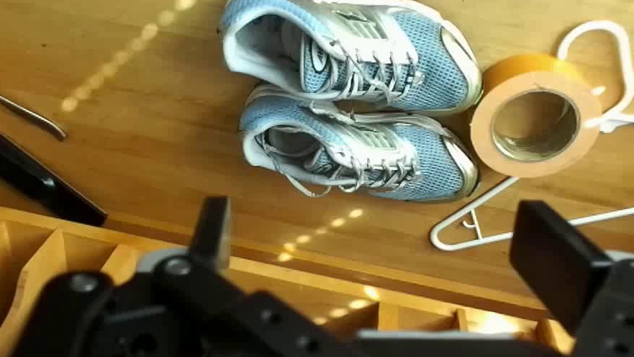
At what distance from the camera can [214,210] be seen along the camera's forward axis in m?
0.143

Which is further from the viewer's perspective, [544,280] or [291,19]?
[291,19]

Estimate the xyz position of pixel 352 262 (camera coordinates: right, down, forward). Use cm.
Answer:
(4.7, 11.2, 72.2)

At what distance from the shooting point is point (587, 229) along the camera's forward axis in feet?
2.148

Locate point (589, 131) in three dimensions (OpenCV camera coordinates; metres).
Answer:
(0.263, -0.047, 0.539)

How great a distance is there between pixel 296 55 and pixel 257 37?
0.049 metres

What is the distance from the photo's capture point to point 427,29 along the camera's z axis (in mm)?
500

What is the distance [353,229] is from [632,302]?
59.2 centimetres

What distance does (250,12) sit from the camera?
461mm

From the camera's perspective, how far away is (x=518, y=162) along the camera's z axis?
0.563m

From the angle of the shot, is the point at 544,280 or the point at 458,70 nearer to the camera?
the point at 544,280

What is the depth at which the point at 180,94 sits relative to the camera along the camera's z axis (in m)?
0.613

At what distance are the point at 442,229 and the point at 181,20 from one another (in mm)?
400

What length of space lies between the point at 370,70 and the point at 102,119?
358 millimetres

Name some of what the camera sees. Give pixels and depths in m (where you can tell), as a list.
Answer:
- white hanger [617,116]
- black case [39,175]: 0.675 m
- orange tape roll [535,122]: 0.584 m

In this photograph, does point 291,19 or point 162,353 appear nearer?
point 162,353

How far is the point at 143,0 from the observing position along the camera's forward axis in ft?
1.812

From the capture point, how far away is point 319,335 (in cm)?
8.9
